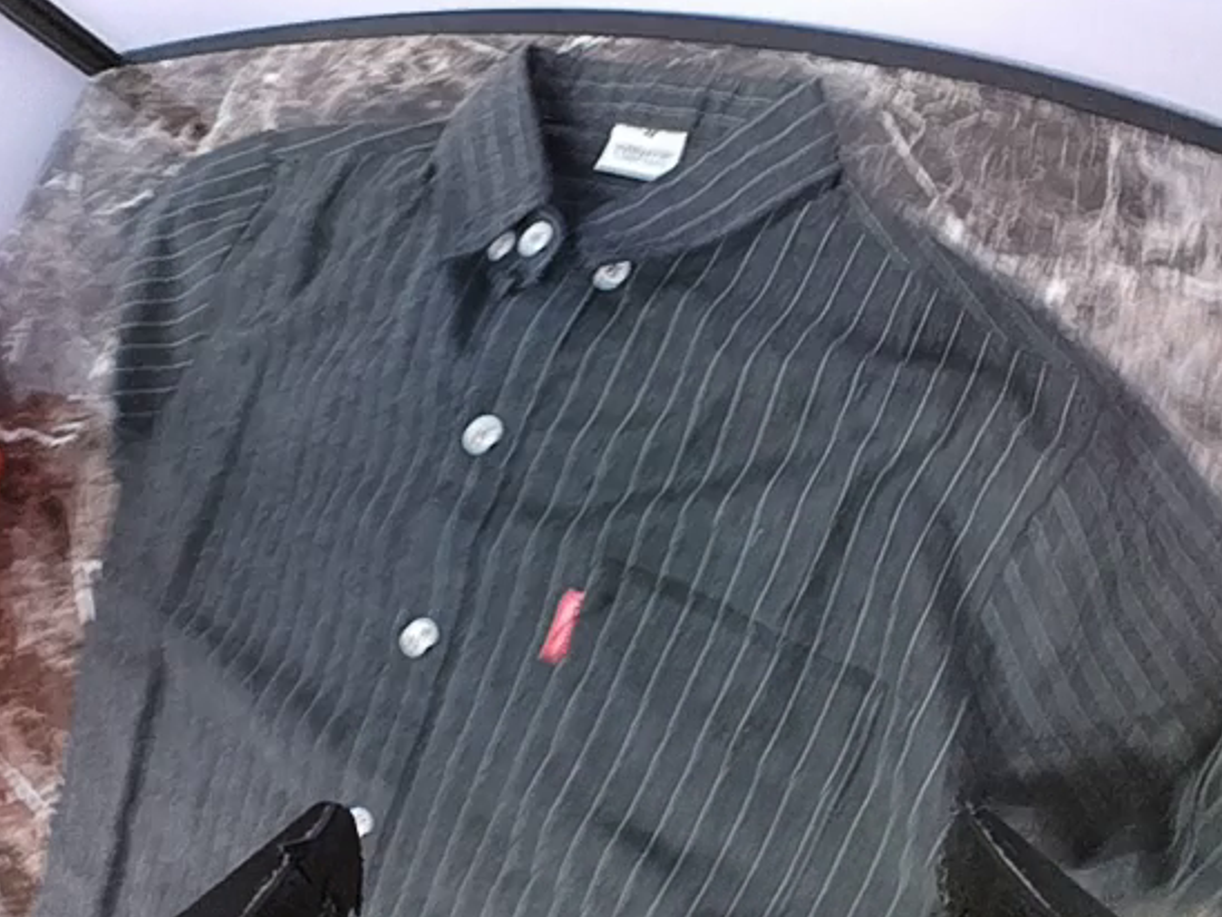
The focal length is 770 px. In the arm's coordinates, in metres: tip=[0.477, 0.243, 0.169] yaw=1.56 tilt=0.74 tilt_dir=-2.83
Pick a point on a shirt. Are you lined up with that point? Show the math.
Shirt: pixel (692, 489)
Where the gripper would land, going straight down: (785, 738)
Gap right in the picture ≈ -0.030 m
Gap up in the picture ≈ 0.085 m
Picture right, in the arm's axes = (cos(yaw), sin(yaw)) = (cos(1.56), sin(1.56)) = (0.011, 1.000)
Picture up, in the arm's axes = (-sin(yaw), cos(yaw)) = (-1.000, 0.011)
Move = gap right · picture right + gap up · picture up = -0.030 · (0.011, 1.000) + 0.085 · (-1.000, 0.011) = (-0.085, -0.029) m
New position = tip + move = (0.477, 0.243) + (-0.085, -0.029) = (0.392, 0.214) m
Length of the move = √((-0.085)² + (-0.029)²) = 0.090 m
Lined up (within 0.02 m)? 0.090 ≥ 0.02, so no
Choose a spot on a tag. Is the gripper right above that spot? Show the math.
Tag: pixel (560, 625)
Where the gripper would land, going straight down: (785, 738)
Gap right in the picture ≈ -0.077 m
Gap up in the picture ≈ 0.039 m
Picture right, in the arm's axes = (cos(yaw), sin(yaw)) = (cos(1.56), sin(1.56)) = (0.011, 1.000)
Picture up, in the arm's axes = (-sin(yaw), cos(yaw)) = (-1.000, 0.011)
Move = gap right · picture right + gap up · picture up = -0.077 · (0.011, 1.000) + 0.039 · (-1.000, 0.011) = (-0.040, -0.077) m
New position = tip + move = (0.477, 0.243) + (-0.040, -0.077) = (0.437, 0.166) m
Length of the move = √((-0.040)² + (-0.077)²) = 0.087 m
Lined up (within 0.02 m)? 0.087 ≥ 0.02, so no
